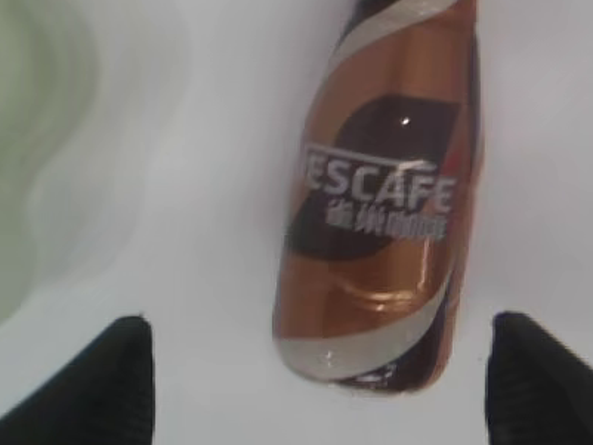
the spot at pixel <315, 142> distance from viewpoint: 8.4 inches.
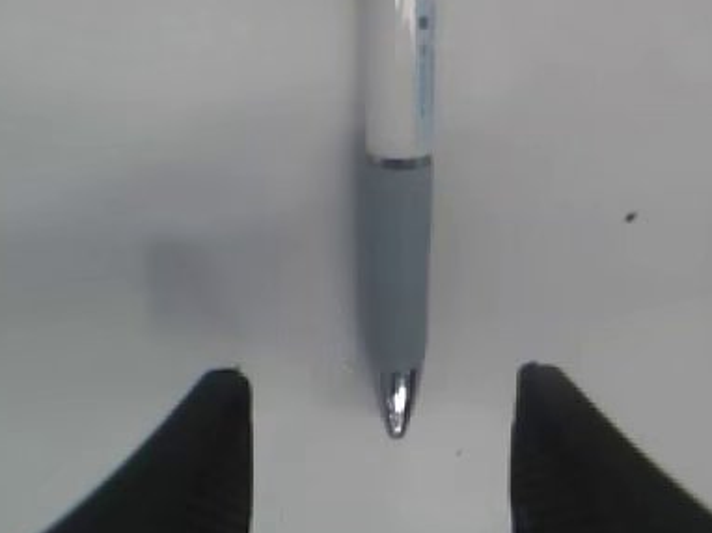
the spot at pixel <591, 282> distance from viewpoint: 6.9 inches.
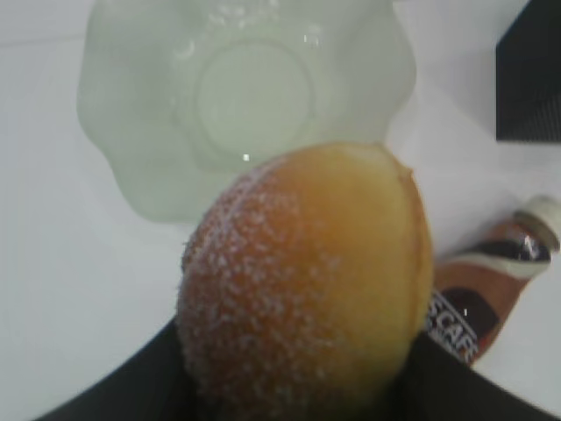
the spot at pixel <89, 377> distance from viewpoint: 12.2 inches.
